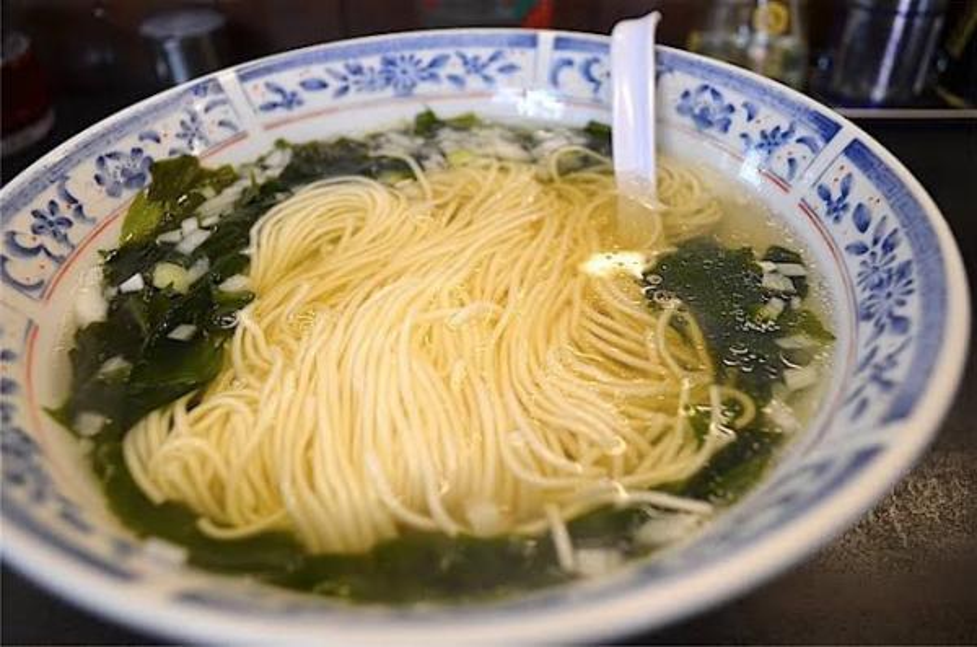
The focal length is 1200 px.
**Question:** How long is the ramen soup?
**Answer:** About 7.2 inches

